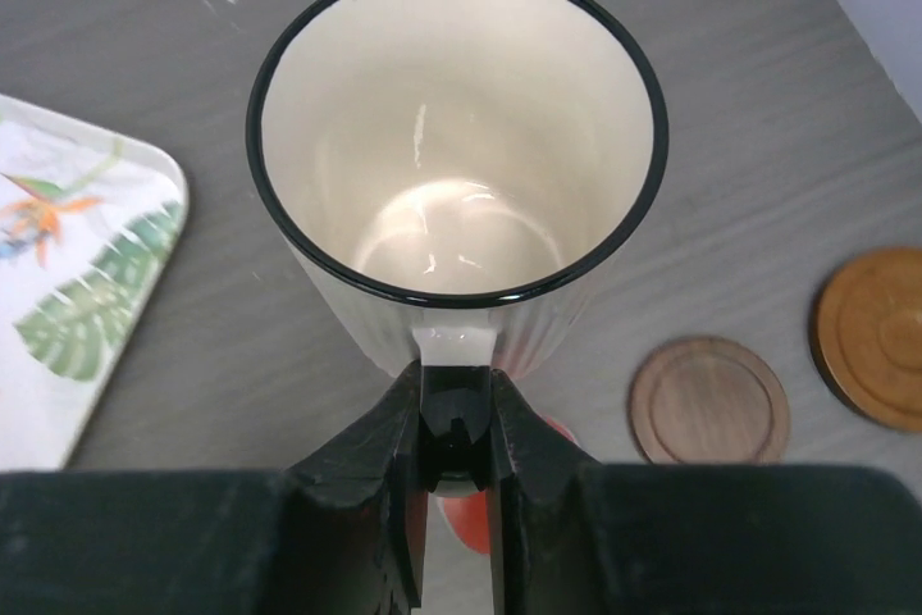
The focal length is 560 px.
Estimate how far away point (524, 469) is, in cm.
8.0
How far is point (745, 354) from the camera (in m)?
0.32
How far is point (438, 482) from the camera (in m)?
0.12
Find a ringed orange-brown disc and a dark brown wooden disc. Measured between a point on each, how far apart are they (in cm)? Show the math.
Ringed orange-brown disc: at (916, 337), depth ≈ 32.0 cm
Dark brown wooden disc: at (708, 401), depth ≈ 31.7 cm
Offset across the image ≈ 12.9 cm
Depth offset = 32.0 - 31.7 = 0.3 cm
Total distance = √(offset across the image² + depth offset²) = √(12.9² + 0.3²) = 12.9 cm
